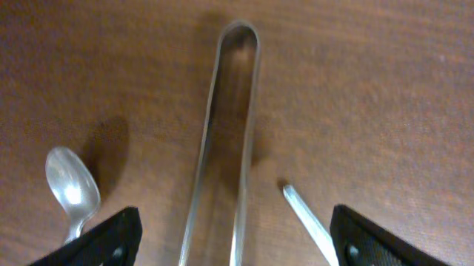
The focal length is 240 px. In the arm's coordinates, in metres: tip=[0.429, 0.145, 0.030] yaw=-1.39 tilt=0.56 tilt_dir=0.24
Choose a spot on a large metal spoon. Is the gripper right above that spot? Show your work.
Large metal spoon: pixel (72, 185)
Where the gripper would land: (239, 201)
Error right in the picture ~ -0.083 m
Error up in the picture ~ 0.009 m
Picture right, in the arm's axes = (cos(yaw), sin(yaw)) = (cos(-1.39), sin(-1.39)) = (0.180, -0.984)
Picture up, in the arm's axes = (-sin(yaw), cos(yaw)) = (0.984, 0.180)
Move = error right * picture right + error up * picture up = -0.083 * (0.180, -0.984) + 0.009 * (0.984, 0.180) = (-0.006, 0.083) m
Target = tip + move = (0.429, 0.145) + (-0.006, 0.083) = (0.423, 0.228) m
Length of the move = sqrt((-0.006)**2 + 0.083**2) = 0.083 m
Lined up (within 0.02 m)? 0.083 >= 0.02, so no
